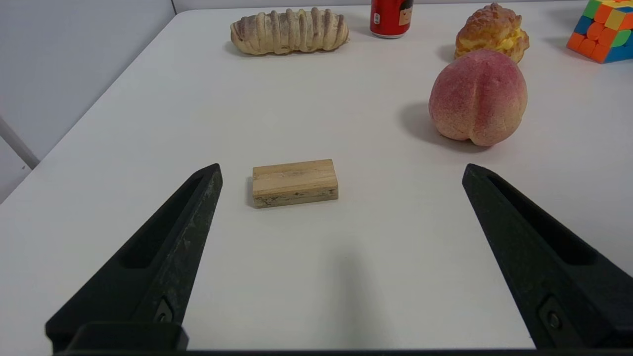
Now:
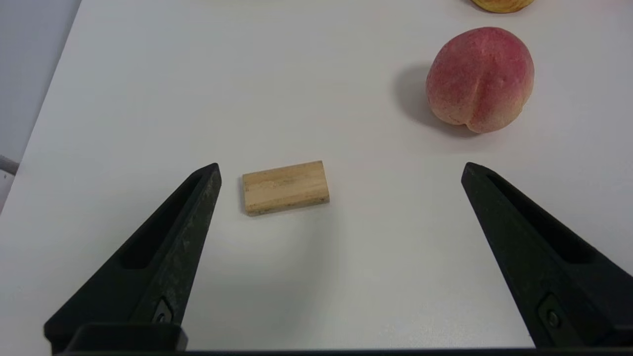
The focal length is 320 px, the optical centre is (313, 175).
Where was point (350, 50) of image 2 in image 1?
[359, 91]
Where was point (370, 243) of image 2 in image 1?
[380, 237]
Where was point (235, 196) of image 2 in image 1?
[243, 190]
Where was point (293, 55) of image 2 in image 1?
[308, 94]
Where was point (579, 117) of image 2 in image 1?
[579, 141]
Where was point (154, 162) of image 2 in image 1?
[168, 164]
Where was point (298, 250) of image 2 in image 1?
[303, 241]
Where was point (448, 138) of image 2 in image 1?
[454, 153]
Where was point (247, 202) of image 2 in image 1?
[255, 190]
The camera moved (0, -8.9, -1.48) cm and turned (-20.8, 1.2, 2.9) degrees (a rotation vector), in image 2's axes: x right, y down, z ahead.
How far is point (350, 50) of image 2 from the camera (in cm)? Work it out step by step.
In image 1: (359, 91)
Lens distortion: small
With the camera's turn undone = (359, 91) rotated by (20.8, -1.2, -2.9) degrees = (352, -55)
Shift in y = -55 - 50 = -105 px
Pixels from centre = -55 - 175 = -230 px
Depth = (focal length * move down - pixels from centre * move ahead) / shift = (320 * (-8.9) - (-230) * (-1.48)) / (-105) = (-2848 - 340.4) / (-105) = -3188.4 / (-105) = 30.4 cm
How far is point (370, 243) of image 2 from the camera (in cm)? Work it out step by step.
In image 1: (380, 237)
Lens distortion: small
With the camera's turn undone = (380, 237) rotated by (20.8, -1.2, -2.9) degrees = (373, 116)
Shift in y = 116 - 243 = -127 px
Pixels from centre = 116 - 175 = -59 px
Depth = (focal length * move down - pixels from centre * move ahead) / shift = (320 * (-8.9) - (-59) * (-1.48)) / (-127) = (-2848 - 87.32) / (-127) = -2935.32 / (-127) = 23.1 cm
